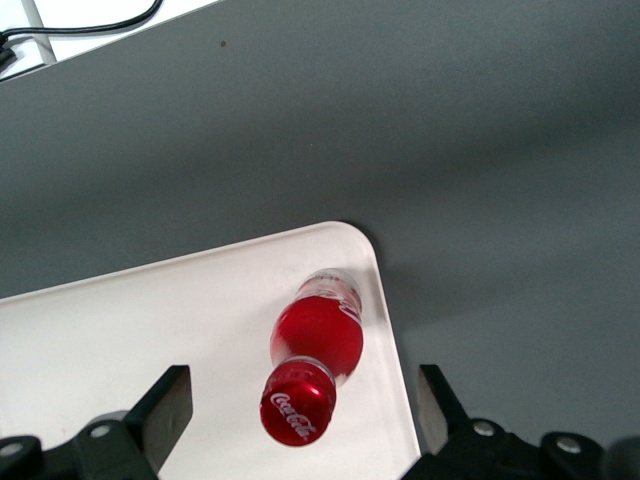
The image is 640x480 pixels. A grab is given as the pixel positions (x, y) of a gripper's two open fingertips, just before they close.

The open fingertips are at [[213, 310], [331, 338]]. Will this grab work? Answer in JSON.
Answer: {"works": false, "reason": "slips"}

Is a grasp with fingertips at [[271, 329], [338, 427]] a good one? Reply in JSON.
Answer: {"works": true}

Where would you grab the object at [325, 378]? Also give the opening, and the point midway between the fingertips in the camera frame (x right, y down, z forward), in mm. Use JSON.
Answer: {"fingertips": [[250, 363], [358, 394]], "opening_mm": 52, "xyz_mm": [-9, 64, 178]}

